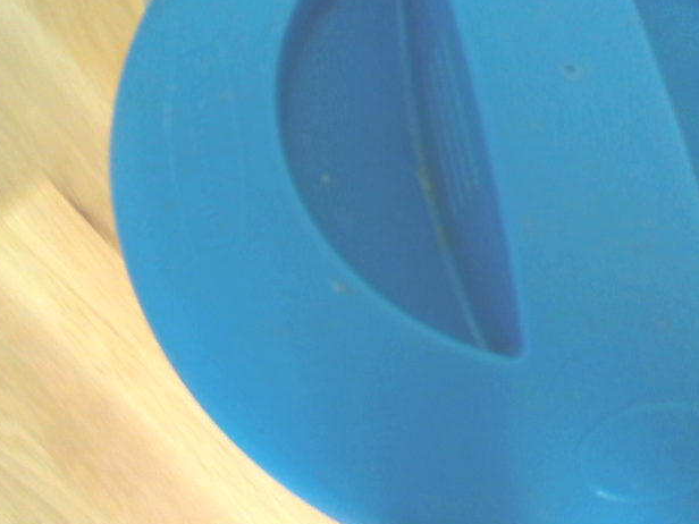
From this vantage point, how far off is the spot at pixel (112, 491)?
15.5 in.

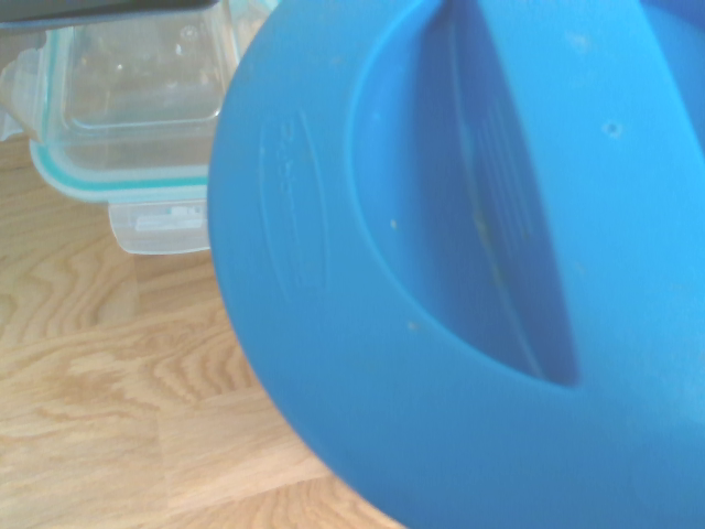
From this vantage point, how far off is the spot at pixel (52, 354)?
13.5 in.

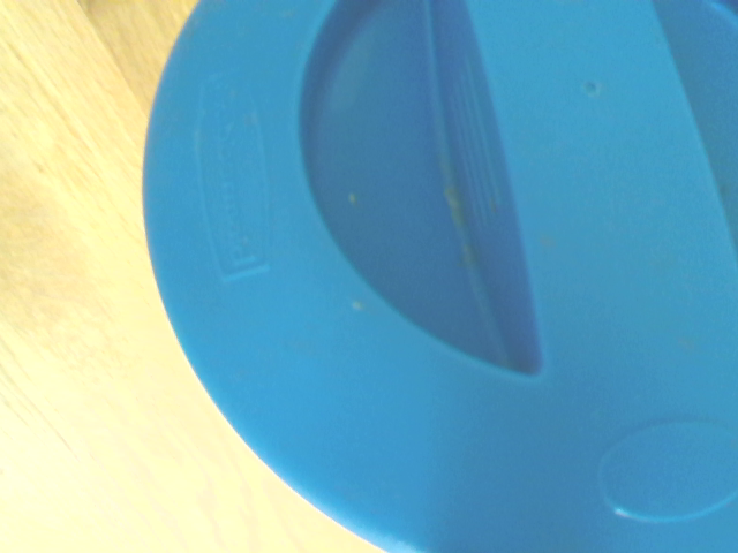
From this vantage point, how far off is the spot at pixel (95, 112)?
11.9 in.

